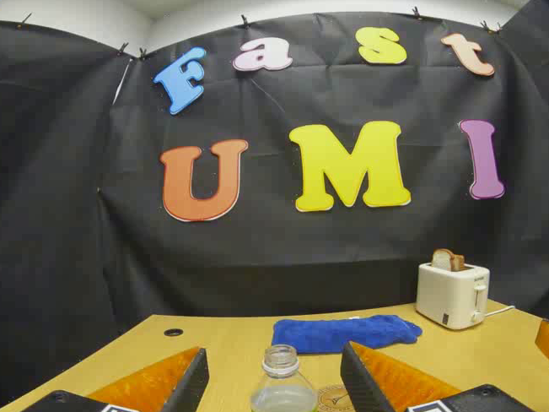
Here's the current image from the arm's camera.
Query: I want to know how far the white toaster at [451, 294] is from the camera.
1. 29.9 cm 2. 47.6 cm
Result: 2
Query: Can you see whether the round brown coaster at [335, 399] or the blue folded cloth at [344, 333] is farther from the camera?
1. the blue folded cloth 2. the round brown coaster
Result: 1
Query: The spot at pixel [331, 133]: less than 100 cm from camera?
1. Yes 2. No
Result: 1
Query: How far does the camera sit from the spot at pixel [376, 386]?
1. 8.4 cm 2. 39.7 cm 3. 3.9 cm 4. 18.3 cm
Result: 1
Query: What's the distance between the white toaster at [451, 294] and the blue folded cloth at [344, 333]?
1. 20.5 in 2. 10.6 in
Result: 2
